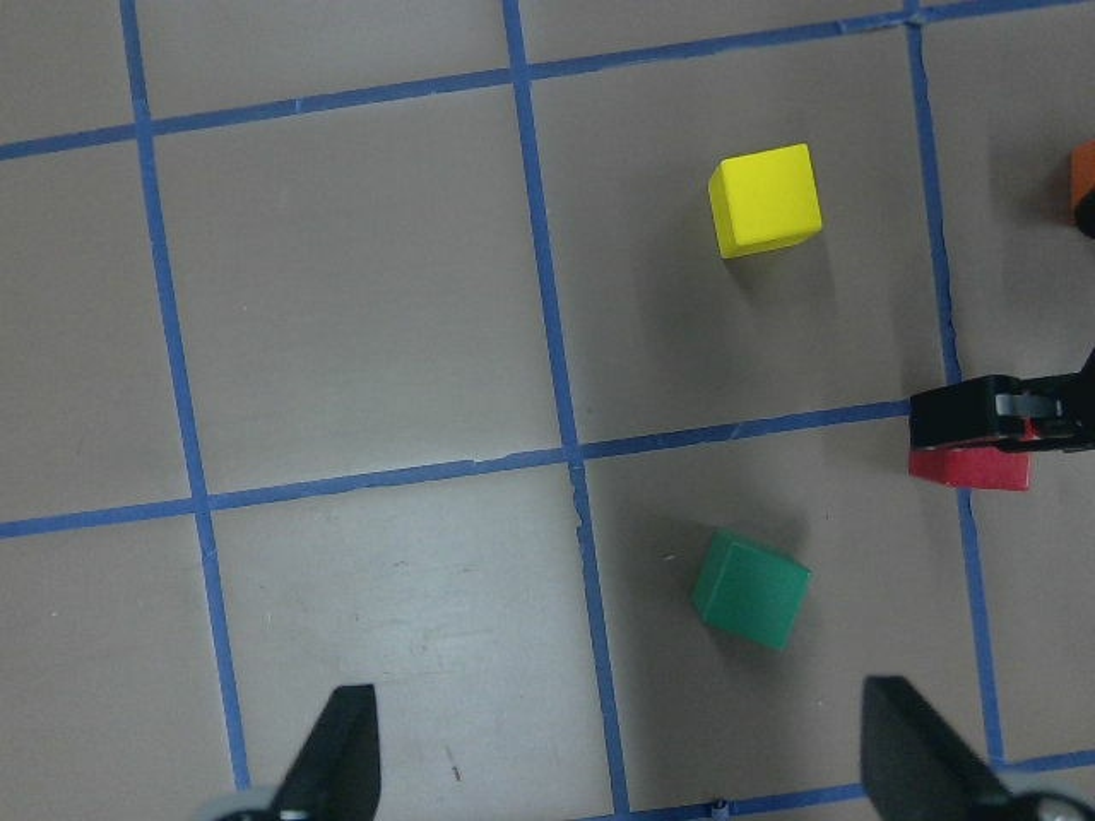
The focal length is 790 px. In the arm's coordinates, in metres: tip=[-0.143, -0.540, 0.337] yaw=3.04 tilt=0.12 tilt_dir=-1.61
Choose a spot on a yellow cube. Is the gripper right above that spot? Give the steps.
Yellow cube: pixel (765, 209)
Spot straight below the gripper: (581, 510)
Offset right in the picture ≈ 0.105 m
Offset up in the picture ≈ 0.173 m
Picture right, in the arm's axes = (cos(yaw), sin(yaw)) = (cos(3.04), sin(3.04)) = (-0.995, 0.101)
Picture up, in the arm's axes = (-sin(yaw), cos(yaw)) = (-0.101, -0.995)
Move = offset right × picture right + offset up × picture up = 0.105 × (-0.995, 0.101) + 0.173 × (-0.101, -0.995) = (-0.122, -0.162) m
Goal = tip + move = (-0.143, -0.540) + (-0.122, -0.162) = (-0.265, -0.702) m
Length of the move = √((-0.122)² + (-0.162)²) = 0.203 m
Lined up (within 0.02 m)? 0.203 ≥ 0.02, so no
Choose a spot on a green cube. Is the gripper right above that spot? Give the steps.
Green cube: pixel (750, 589)
Spot straight below the gripper: (581, 510)
Offset right in the picture ≈ 0.094 m
Offset up in the picture ≈ -0.040 m
Picture right, in the arm's axes = (cos(yaw), sin(yaw)) = (cos(3.04), sin(3.04)) = (-0.995, 0.101)
Picture up, in the arm's axes = (-sin(yaw), cos(yaw)) = (-0.101, -0.995)
Move = offset right × picture right + offset up × picture up = 0.094 × (-0.995, 0.101) + (-0.040) × (-0.101, -0.995) = (-0.089, 0.049) m
Goal = tip + move = (-0.143, -0.540) + (-0.089, 0.049) = (-0.232, -0.491) m
Length of the move = √((-0.089)² + 0.049²) = 0.102 m
Lined up (within 0.02 m)? 0.102 ≥ 0.02, so no
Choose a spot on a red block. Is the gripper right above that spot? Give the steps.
Red block: pixel (982, 469)
Spot straight below the gripper: (581, 510)
Offset right in the picture ≈ 0.224 m
Offset up in the picture ≈ 0.025 m
Picture right, in the arm's axes = (cos(yaw), sin(yaw)) = (cos(3.04), sin(3.04)) = (-0.995, 0.101)
Picture up, in the arm's axes = (-sin(yaw), cos(yaw)) = (-0.101, -0.995)
Move = offset right × picture right + offset up × picture up = 0.224 × (-0.995, 0.101) + 0.025 × (-0.101, -0.995) = (-0.225, -0.002) m
Goal = tip + move = (-0.143, -0.540) + (-0.225, -0.002) = (-0.368, -0.542) m
Length of the move = √((-0.225)² + (-0.002)²) = 0.225 m
Lined up (within 0.02 m)? 0.225 ≥ 0.02, so no
